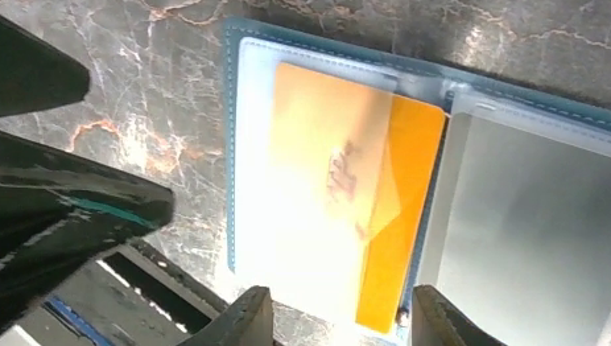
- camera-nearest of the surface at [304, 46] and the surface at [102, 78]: The surface at [304, 46]
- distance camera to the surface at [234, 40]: 20.4 centimetres
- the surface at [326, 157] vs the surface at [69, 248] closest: The surface at [69, 248]
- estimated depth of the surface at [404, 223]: 17.5 centimetres
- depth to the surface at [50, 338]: 37.6 centimetres
